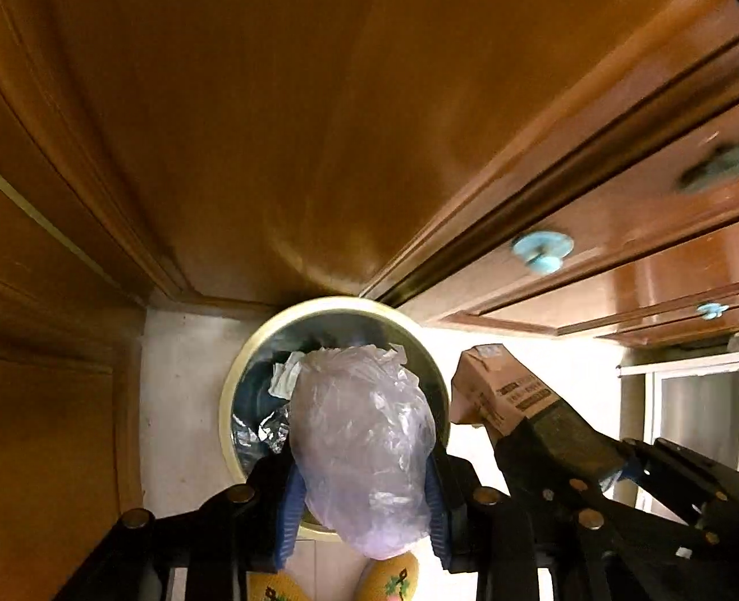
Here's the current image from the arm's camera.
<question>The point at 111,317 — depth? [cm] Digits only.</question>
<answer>32.5</answer>
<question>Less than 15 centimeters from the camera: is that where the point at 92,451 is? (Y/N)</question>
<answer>N</answer>
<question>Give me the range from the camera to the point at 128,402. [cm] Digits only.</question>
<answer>37.5</answer>
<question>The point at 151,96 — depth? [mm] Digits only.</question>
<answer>99</answer>
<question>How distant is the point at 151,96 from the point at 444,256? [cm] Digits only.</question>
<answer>20.8</answer>
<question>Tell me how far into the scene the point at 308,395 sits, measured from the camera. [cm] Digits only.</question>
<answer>9.6</answer>
